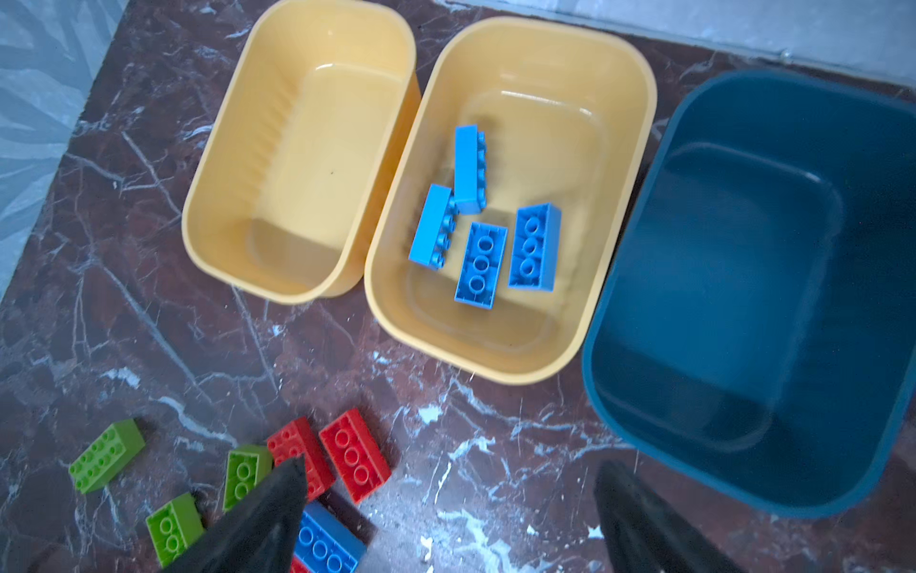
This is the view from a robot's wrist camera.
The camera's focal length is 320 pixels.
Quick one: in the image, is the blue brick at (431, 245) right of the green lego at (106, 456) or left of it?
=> Right
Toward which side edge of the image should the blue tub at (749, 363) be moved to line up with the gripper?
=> Left
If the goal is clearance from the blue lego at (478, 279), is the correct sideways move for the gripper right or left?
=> Left
